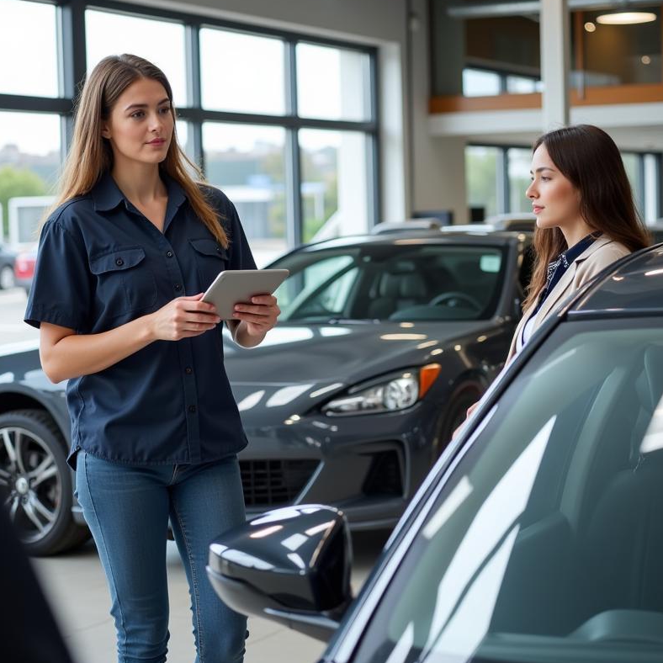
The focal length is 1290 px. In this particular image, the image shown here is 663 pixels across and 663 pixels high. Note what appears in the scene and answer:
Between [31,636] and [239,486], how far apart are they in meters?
2.31

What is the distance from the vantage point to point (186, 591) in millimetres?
5016

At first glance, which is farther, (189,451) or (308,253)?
(308,253)

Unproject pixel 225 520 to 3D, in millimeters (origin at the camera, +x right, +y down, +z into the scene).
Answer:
(-222, 397, 2710)

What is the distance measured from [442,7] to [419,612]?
1431 cm

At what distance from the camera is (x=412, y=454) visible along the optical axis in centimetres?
488

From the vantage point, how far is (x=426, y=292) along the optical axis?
5.89 m

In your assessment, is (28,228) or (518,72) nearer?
(28,228)

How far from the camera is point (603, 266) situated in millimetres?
2934

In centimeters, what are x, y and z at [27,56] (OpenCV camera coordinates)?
(-230, -208, 973)

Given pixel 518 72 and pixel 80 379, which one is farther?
pixel 518 72

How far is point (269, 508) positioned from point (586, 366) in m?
3.04

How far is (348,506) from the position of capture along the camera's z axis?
4821 millimetres

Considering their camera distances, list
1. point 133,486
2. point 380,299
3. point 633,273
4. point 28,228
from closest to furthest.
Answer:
1. point 633,273
2. point 133,486
3. point 380,299
4. point 28,228

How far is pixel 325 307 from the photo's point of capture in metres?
5.96

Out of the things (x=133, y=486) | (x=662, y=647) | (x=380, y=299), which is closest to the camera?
(x=662, y=647)

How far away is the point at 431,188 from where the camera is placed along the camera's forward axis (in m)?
15.2

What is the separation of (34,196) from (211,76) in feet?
8.78

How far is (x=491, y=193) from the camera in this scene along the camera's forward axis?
1752 cm

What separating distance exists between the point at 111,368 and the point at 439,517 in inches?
46.4

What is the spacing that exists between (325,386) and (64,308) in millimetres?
2349

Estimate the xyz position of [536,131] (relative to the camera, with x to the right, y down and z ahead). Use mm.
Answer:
(2595, -2533, 16470)

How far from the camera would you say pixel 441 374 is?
5077 millimetres
